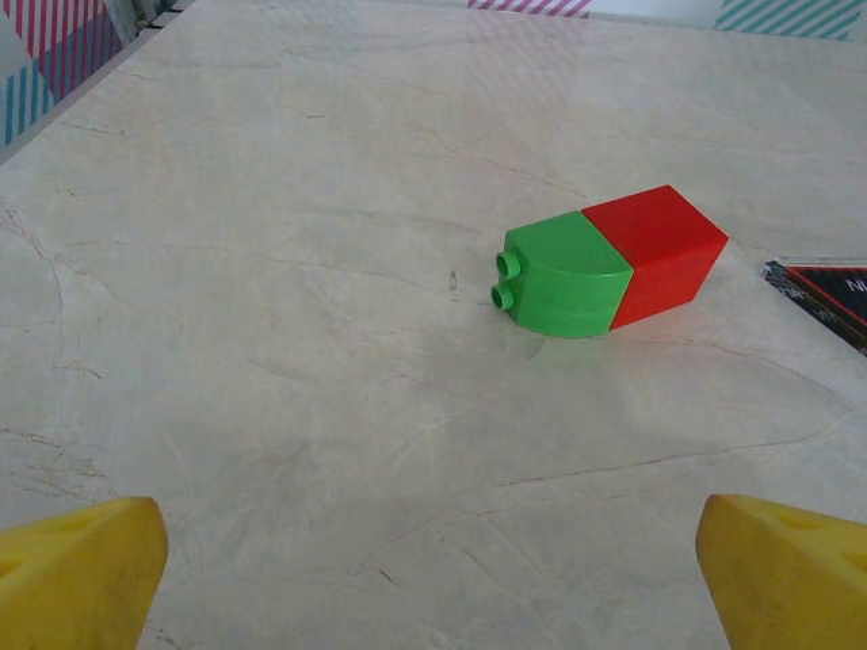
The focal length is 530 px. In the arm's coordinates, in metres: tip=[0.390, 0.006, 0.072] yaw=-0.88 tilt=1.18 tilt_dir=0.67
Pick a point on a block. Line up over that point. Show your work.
Block: at (610, 259)
Spot straight below the gripper: (422, 608)
Error right in the image ≈ 0.059 m
Error up in the image ≈ 0.092 m
Image right, in the arm's axes = (cos(yaw), sin(yaw)) = (cos(-0.88), sin(-0.88)) = (0.637, -0.771)
Image up, in the arm's axes = (-sin(yaw), cos(yaw)) = (0.771, 0.637)
Move = error right * image right + error up * image up = 0.059 * (0.637, -0.771) + 0.092 * (0.771, 0.637) = (0.109, 0.013) m
Target = tip + move = (0.390, 0.006) + (0.109, 0.013) = (0.499, 0.019) m
Length of the move = sqrt(0.109^2 + 0.013^2) = 0.110 m
Already lined up (within 0.02 m)? 0.110 >= 0.02, so no
